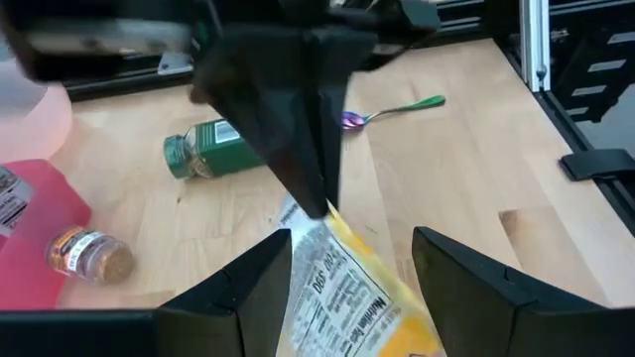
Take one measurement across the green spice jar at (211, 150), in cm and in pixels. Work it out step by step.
True size ≈ 5.5 cm
Opposite edges: (204, 123), (218, 177)
Size in the image = √((218 − 204)² + (177 − 123)²) = 56 px
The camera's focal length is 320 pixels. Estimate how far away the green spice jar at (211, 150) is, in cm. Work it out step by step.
Distance = focal length × true size / size in the image = 320 × 5.5 / 56 = 31.4 cm
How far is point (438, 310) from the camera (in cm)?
8.8
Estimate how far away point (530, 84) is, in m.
0.35
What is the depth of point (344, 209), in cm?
29.3
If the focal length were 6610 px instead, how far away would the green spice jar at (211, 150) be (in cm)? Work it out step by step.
Distance = focal length × true size / size in the image = 6610 × 5.5 / 56 = 649.2 cm
